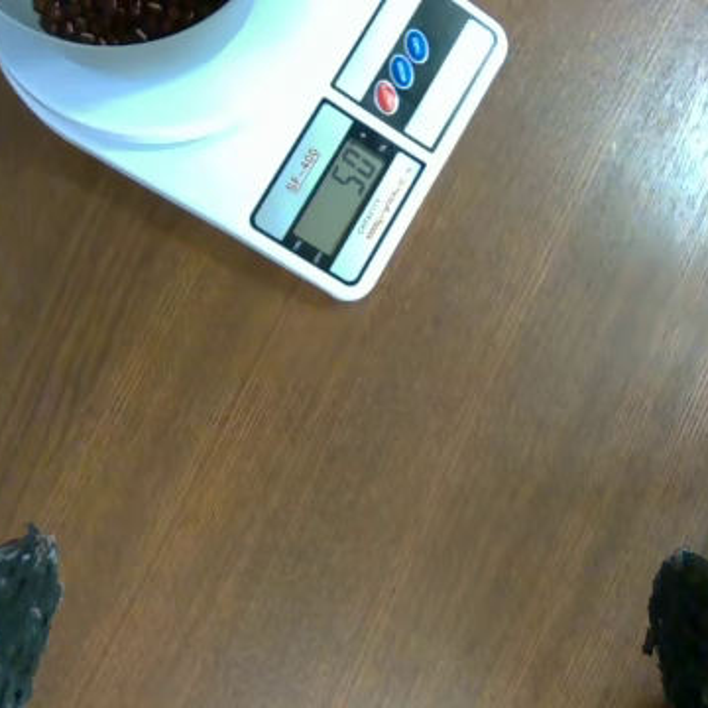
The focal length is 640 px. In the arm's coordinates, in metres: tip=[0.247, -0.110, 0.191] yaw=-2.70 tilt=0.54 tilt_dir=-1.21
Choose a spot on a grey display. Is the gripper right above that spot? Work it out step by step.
Grey display: at (353, 174)
Spot straight below the gripper: (340, 464)
Offset right in the picture ≈ 0.004 m
Offset up in the picture ≈ 0.132 m
Picture right, in the arm's axes = (cos(yaw), sin(yaw)) = (cos(-2.70), sin(-2.70)) = (-0.904, -0.427)
Picture up, in the arm's axes = (-sin(yaw), cos(yaw)) = (0.427, -0.904)
Move = offset right · picture right + offset up · picture up = 0.004 · (-0.904, -0.427) + 0.132 · (0.427, -0.904) = (0.053, -0.121) m
Goal = tip + move = (0.247, -0.110) + (0.053, -0.121) = (0.300, -0.231) m
Distance to move = √(0.053² + (-0.121)²) = 0.132 m
Lined up (within 0.02 m)? 0.132 ≥ 0.02, so no
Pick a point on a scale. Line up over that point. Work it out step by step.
Scale: at (282, 117)
Spot straight below the gripper: (340, 464)
Offset right in the picture ≈ -0.028 m
Offset up in the picture ≈ 0.155 m
Picture right, in the arm's axes = (cos(yaw), sin(yaw)) = (cos(-2.70), sin(-2.70)) = (-0.904, -0.427)
Picture up, in the arm's axes = (-sin(yaw), cos(yaw)) = (0.427, -0.904)
Move = offset right · picture right + offset up · picture up = -0.028 · (-0.904, -0.427) + 0.155 · (0.427, -0.904) = (0.091, -0.128) m
Goal = tip + move = (0.247, -0.110) + (0.091, -0.128) = (0.338, -0.238) m
Distance to move = √(0.091² + (-0.128)²) = 0.157 m
Already lined up (within 0.02 m)? 0.157 ≥ 0.02, so no
